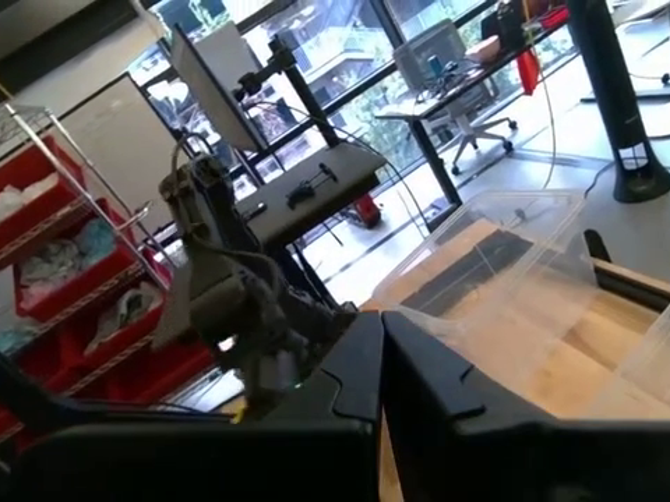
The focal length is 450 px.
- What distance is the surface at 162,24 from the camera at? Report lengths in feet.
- about 10.9 feet
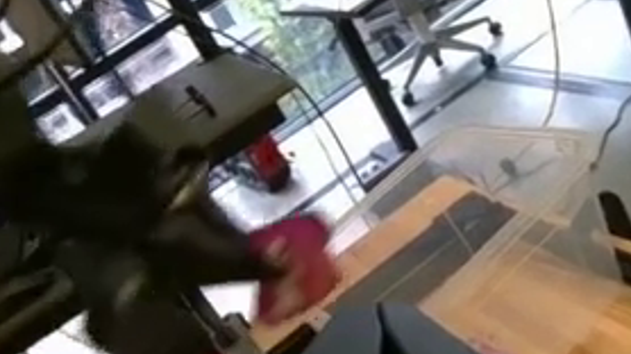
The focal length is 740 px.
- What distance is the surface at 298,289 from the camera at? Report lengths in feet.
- about 1.5 feet
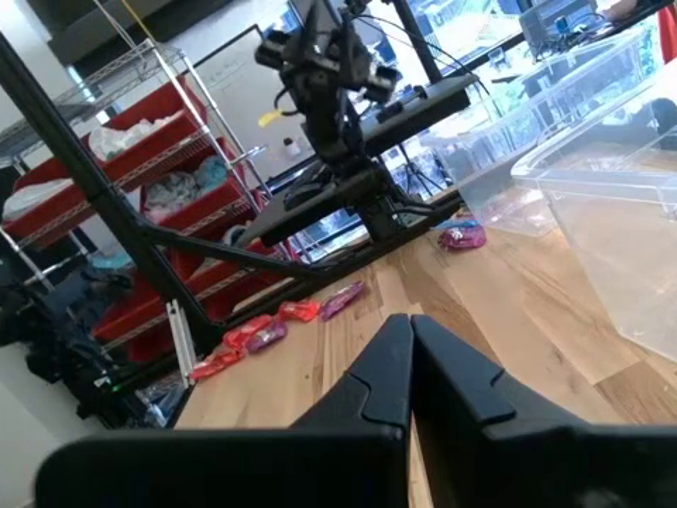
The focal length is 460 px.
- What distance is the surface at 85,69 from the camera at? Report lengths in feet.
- about 11.9 feet
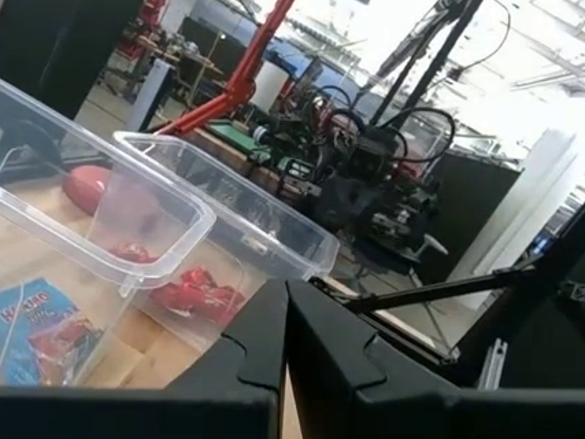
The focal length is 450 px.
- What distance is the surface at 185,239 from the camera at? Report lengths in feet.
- about 1.0 feet
